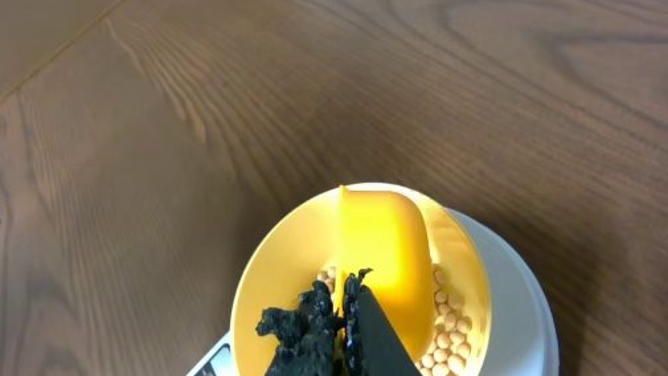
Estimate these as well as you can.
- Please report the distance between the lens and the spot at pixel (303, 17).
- About 0.486 m.
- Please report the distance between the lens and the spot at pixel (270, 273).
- About 0.226 m.
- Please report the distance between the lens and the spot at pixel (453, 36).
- About 0.372 m.
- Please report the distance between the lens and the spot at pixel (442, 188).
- About 0.296 m.
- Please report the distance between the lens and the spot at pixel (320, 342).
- About 0.075 m.
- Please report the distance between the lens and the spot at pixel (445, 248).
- About 0.191 m.
